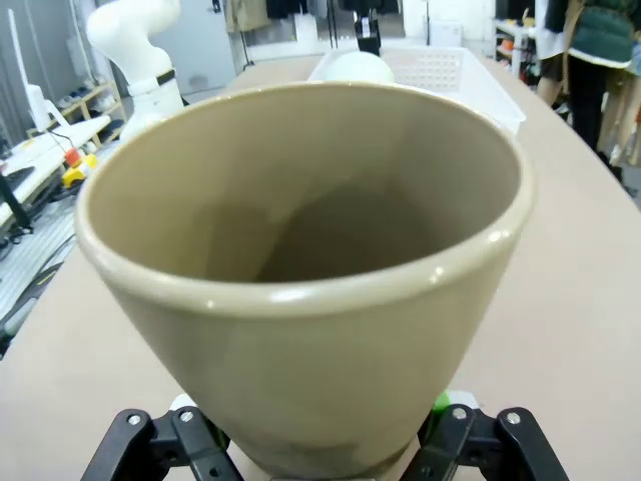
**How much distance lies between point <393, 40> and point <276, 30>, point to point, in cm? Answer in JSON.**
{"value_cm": 121.1}

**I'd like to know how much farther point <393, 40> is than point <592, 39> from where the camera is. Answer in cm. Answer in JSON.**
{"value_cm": 223.4}

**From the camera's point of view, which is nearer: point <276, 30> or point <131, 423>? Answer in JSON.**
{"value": "point <131, 423>"}

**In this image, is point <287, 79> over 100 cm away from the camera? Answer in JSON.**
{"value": false}

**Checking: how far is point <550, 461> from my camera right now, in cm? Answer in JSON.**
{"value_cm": 6.8}

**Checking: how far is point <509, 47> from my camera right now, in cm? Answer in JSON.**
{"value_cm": 225.6}

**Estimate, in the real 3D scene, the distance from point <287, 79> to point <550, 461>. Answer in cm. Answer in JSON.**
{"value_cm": 71.1}

